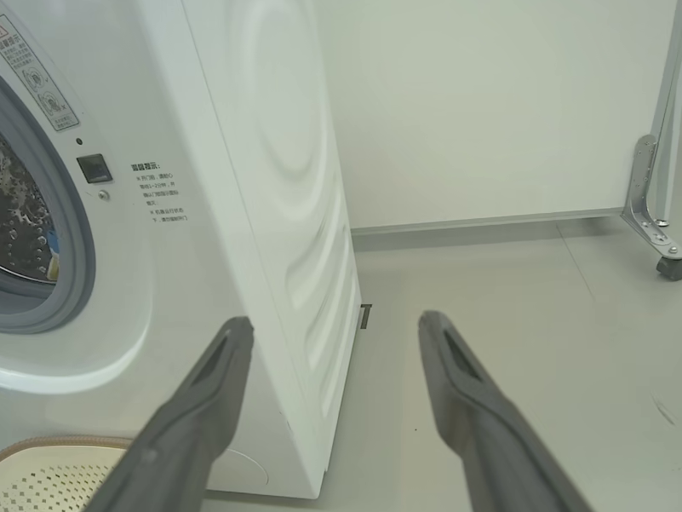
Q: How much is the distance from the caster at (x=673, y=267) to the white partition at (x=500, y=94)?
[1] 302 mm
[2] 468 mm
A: [2] 468 mm
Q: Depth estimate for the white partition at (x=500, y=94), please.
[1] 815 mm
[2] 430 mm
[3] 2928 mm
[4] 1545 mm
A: [1] 815 mm
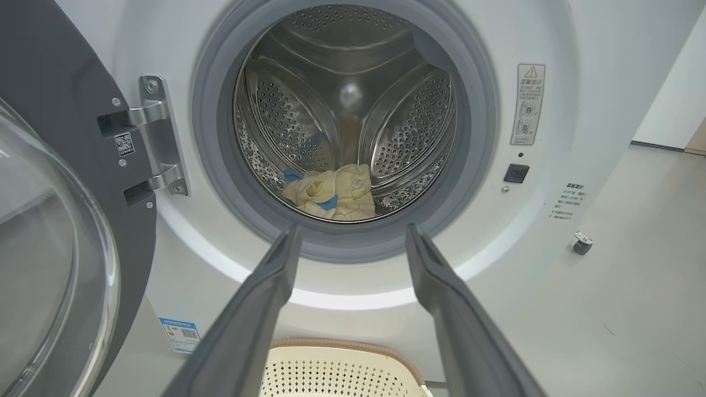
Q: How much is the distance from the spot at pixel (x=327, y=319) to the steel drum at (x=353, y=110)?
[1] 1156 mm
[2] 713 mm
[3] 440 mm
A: [3] 440 mm
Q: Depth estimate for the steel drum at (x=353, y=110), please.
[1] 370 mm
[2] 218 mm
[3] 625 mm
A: [3] 625 mm
